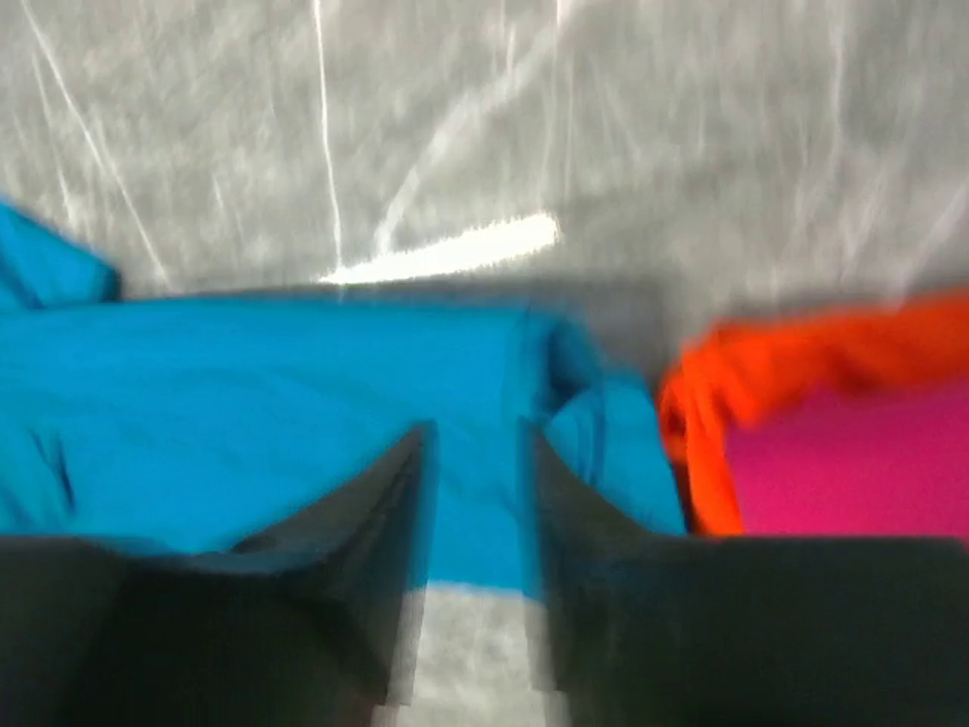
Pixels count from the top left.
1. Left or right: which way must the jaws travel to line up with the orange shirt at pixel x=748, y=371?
right
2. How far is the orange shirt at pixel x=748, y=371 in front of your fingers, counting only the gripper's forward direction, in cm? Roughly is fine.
around 6 cm
